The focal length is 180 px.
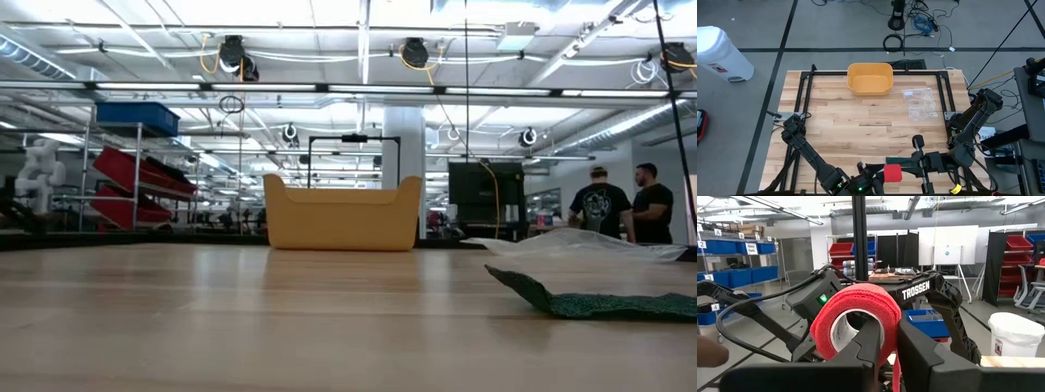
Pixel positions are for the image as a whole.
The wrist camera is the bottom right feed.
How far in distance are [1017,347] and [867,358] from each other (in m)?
2.105

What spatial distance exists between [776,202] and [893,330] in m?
4.980

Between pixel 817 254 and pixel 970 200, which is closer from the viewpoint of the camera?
pixel 970 200

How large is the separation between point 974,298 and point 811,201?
4604 millimetres

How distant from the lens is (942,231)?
4393mm

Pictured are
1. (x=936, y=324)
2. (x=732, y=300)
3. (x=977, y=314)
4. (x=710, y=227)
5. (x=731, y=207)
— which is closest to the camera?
(x=732, y=300)

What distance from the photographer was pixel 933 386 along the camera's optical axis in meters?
0.058

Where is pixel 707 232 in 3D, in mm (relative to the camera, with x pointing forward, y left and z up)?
(2635, 2370, 897)

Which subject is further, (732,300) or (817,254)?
(817,254)

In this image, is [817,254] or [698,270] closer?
[698,270]

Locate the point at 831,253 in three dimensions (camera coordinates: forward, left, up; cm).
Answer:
(417.0, 90.4, 91.8)

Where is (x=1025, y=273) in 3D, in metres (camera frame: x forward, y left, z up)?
(3.082, -2.636, 0.339)

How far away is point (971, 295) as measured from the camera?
4.566m

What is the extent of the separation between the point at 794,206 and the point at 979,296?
16.623ft

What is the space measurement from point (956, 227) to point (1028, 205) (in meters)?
1.639

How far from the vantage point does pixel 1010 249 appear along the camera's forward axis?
373.6 cm

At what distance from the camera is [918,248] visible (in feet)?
14.308

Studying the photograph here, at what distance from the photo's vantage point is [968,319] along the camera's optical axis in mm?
3402

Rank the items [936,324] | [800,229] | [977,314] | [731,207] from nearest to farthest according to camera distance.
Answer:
[936,324], [977,314], [731,207], [800,229]

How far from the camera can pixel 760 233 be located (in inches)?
140.81

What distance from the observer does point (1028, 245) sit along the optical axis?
3633 mm

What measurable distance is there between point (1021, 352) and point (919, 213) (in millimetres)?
4180

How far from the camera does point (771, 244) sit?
380.7 centimetres
